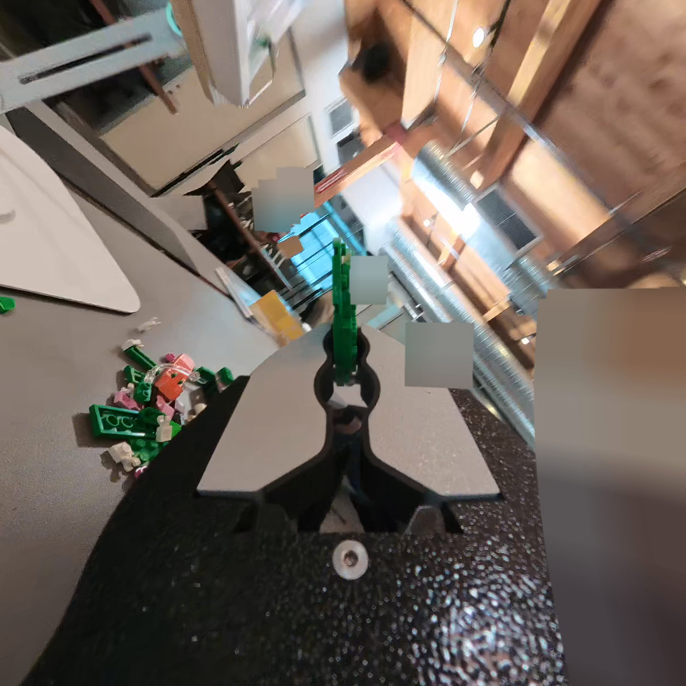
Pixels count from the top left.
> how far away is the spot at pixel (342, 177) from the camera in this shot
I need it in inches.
It's about 154.0 inches away.
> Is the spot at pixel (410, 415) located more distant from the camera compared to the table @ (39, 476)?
No
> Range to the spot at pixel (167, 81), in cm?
About 316.4 centimetres.
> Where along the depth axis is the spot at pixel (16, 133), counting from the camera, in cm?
25.2 centimetres from the camera.
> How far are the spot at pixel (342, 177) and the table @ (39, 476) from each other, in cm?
About 437.0 centimetres.
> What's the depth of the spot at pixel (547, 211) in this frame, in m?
Somewhere near 3.218 metres.
